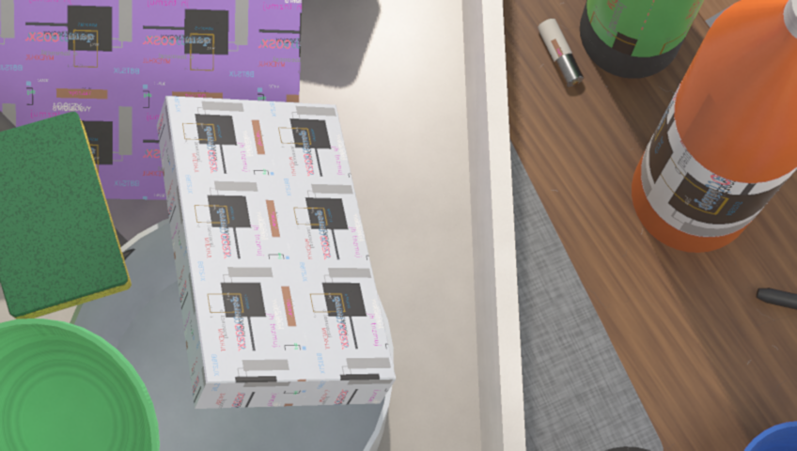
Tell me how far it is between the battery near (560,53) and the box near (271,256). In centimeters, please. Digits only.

31.8

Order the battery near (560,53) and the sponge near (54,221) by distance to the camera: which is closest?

sponge

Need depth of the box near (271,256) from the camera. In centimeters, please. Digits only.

83.3

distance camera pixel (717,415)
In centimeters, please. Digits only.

98.4

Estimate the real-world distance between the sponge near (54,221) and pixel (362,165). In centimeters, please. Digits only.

25.1

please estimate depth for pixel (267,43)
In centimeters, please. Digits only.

94.2

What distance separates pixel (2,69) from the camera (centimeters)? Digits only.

92.9

